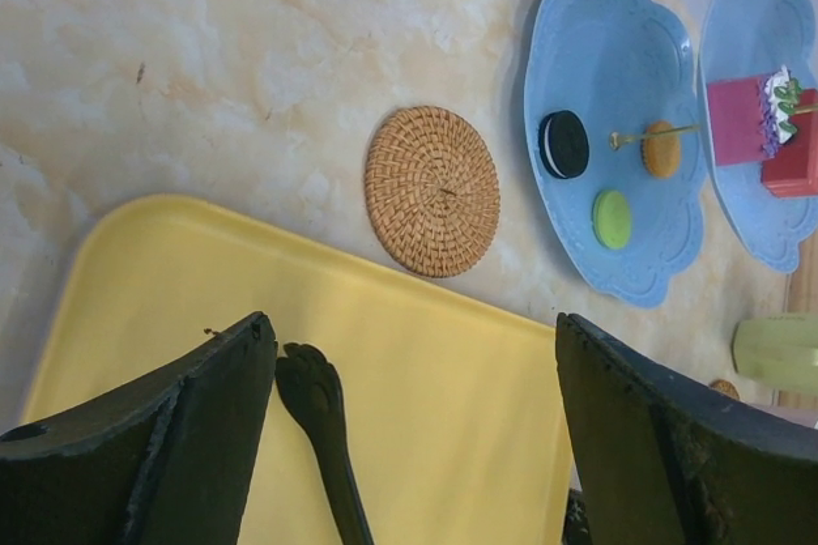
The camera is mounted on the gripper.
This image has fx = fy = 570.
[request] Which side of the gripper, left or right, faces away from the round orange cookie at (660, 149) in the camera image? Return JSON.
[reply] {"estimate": "left"}
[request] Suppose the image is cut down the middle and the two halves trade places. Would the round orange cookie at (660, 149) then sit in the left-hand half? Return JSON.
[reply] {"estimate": "yes"}
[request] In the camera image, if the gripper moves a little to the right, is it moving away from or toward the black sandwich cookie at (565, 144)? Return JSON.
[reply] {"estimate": "toward"}
